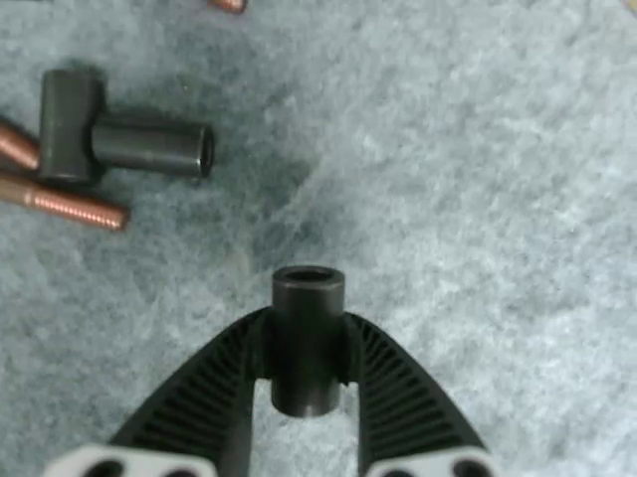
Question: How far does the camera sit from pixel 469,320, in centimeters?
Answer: 15.6

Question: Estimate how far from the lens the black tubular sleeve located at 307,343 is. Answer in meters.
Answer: 0.112

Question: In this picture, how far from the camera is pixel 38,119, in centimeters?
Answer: 15.1

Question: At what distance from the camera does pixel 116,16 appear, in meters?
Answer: 0.154

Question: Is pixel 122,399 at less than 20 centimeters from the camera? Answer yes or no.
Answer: Yes.

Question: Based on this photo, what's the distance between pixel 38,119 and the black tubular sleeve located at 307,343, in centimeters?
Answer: 12.0

